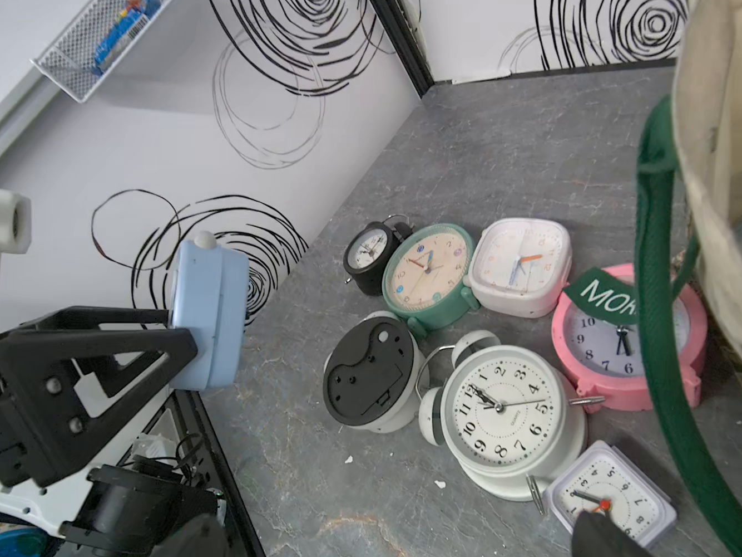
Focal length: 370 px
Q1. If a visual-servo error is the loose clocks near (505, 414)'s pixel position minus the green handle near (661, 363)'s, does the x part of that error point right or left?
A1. Left.

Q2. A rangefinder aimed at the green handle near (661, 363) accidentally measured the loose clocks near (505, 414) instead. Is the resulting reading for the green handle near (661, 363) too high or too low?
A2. Too high.

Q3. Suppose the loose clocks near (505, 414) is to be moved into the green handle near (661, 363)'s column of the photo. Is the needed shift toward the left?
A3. No.

